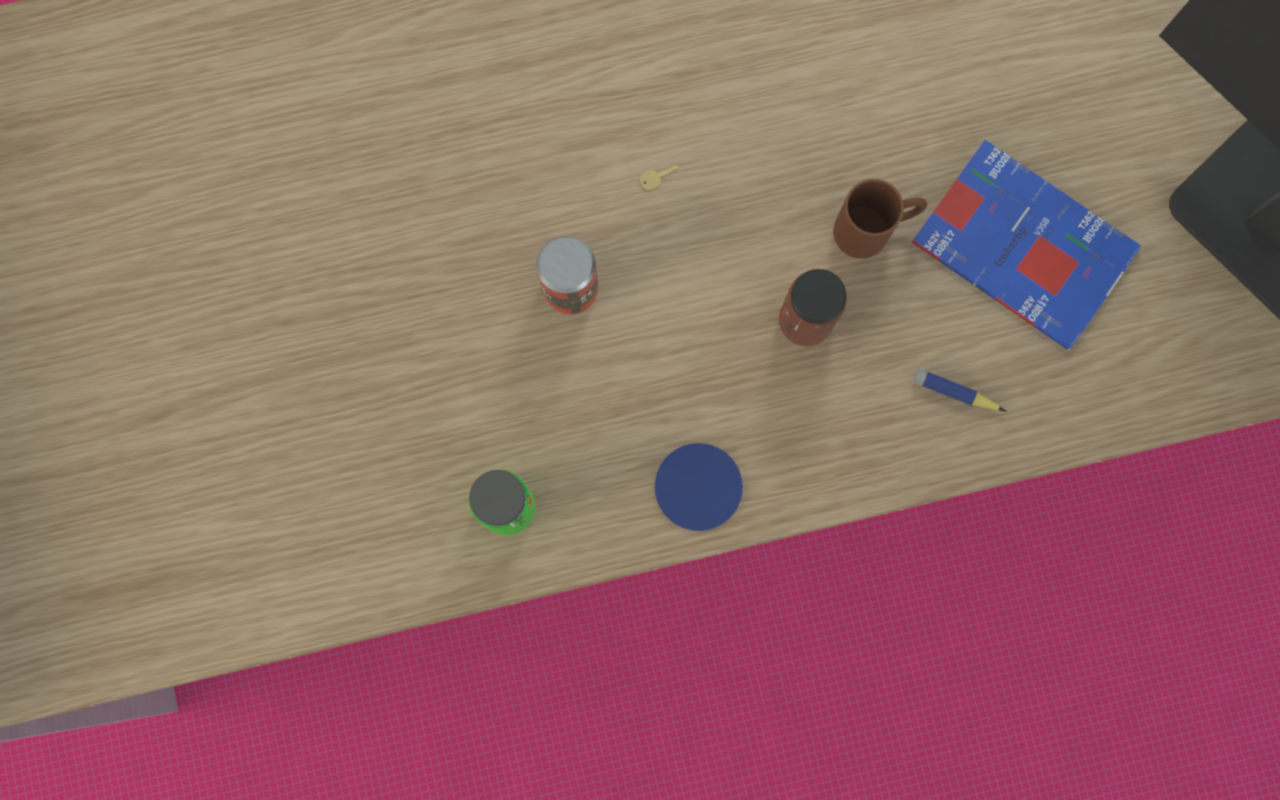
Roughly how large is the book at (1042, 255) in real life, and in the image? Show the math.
True size ≈ 22.4 cm
Edge pixels: (948, 190), (1105, 298)
Size in pixels = sqrt((1105 - 948)^2 + (298 - 190)^2) = 191 px
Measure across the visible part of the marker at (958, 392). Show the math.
True size ≈ 11.4 cm
Edge pixels: (915, 375), (1006, 411)
Size in pixels = sqrt((1006 - 915)^2 + (411 - 375)^2) = 98 px
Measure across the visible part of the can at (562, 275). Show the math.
True size ≈ 6.2 cm
Edge pixels: (540, 281), (595, 268)
Size in pixels = sqrt((595 - 540)^2 + (281 - 268)^2) = 57 px
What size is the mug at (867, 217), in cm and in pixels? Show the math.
True size ≈ 9.4 cm
Edge pixels: (838, 245), (897, 190)
Size in pixels = sqrt((897 - 838)^2 + (245 - 190)^2) = 81 px
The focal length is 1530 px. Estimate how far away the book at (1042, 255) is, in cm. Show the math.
Distance = focal length * true size / size in pixels = 1530 * 22.4 / 191 = 179.4 cm
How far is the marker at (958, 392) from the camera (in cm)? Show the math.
Distance = focal length * true size / size in pixels = 1530 * 11.4 / 98 = 178.0 cm
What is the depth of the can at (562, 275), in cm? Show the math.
Distance = focal length * true size / size in pixels = 1530 * 6.2 / 57 = 166.4 cm
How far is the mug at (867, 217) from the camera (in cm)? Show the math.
Distance = focal length * true size / size in pixels = 1530 * 9.4 / 81 = 177.6 cm
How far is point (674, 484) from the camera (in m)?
1.78
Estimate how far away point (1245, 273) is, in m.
1.81
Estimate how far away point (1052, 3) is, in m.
1.87
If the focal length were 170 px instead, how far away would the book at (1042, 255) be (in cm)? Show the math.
Distance = focal length * true size / size in pixels = 170 * 22.4 / 191 = 19.9 cm
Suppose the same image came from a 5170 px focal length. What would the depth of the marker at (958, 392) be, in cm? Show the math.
Distance = focal length * true size / size in pixels = 5170 * 11.4 / 98 = 601.4 cm
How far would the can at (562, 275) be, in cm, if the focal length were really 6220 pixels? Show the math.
Distance = focal length * true size / size in pixels = 6220 * 6.2 / 57 = 676.6 cm
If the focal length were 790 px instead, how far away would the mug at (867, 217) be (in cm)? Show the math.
Distance = focal length * true size / size in pixels = 790 * 9.4 / 81 = 91.7 cm
